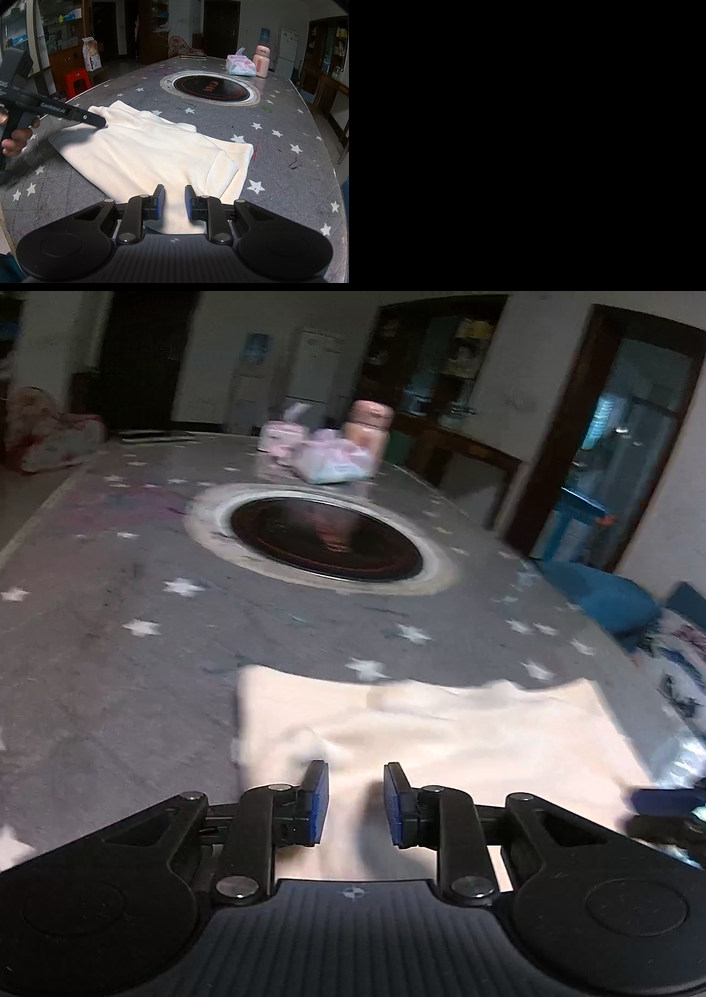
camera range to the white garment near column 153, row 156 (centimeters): 19
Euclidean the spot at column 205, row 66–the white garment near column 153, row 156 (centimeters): 64
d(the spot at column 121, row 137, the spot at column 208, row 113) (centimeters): 19
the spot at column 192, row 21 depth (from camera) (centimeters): 315
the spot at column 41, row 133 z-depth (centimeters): 27
